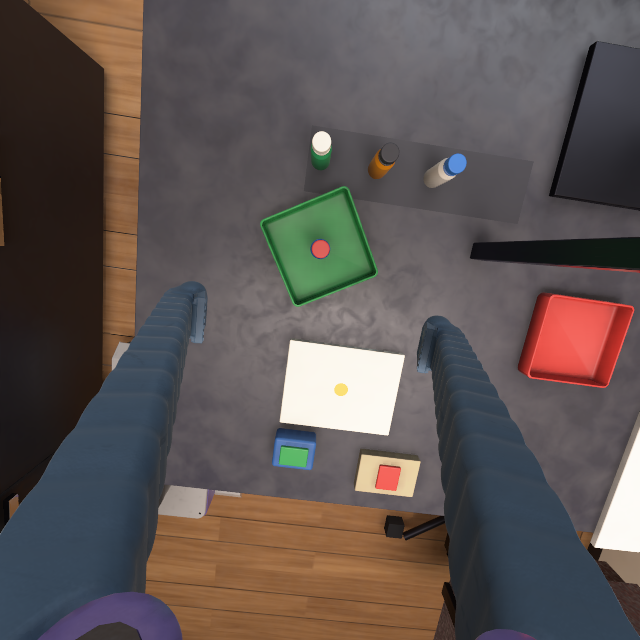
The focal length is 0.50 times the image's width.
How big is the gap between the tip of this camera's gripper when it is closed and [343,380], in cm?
24.0

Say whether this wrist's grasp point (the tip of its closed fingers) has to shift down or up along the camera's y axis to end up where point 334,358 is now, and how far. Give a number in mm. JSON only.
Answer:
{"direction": "down", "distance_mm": 56}

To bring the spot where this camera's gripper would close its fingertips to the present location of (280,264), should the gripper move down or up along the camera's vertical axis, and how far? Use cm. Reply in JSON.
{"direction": "up", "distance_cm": 8.5}

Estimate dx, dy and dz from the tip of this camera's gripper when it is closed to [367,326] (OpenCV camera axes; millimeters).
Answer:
(79, 7, 212)

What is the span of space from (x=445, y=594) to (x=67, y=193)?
5.314 feet

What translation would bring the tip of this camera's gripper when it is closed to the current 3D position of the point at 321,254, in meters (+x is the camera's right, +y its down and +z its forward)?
(0.007, -0.083, 0.099)

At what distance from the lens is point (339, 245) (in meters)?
0.485

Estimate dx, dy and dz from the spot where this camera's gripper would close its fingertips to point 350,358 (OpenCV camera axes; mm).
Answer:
(52, 56, 210)

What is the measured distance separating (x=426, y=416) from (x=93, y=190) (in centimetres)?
123.9

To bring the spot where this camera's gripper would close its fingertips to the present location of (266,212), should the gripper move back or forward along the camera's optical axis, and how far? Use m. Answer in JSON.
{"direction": "forward", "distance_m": 0.174}

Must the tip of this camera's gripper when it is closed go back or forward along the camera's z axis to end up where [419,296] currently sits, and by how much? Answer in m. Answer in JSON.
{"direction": "forward", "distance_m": 0.203}

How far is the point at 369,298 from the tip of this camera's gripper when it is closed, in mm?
221

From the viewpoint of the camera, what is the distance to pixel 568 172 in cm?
45.7

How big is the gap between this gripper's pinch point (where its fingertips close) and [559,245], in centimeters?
24.4

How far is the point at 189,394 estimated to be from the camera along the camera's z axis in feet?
1.754

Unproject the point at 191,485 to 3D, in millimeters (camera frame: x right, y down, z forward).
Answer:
(-221, 285, 570)

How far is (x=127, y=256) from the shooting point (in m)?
1.228

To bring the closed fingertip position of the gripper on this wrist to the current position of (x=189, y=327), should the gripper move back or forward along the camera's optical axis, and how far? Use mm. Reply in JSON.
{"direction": "back", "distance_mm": 71}

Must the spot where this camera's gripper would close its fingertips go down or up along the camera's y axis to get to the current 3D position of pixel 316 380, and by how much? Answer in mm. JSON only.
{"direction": "down", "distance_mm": 91}

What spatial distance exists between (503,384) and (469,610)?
1.776 ft
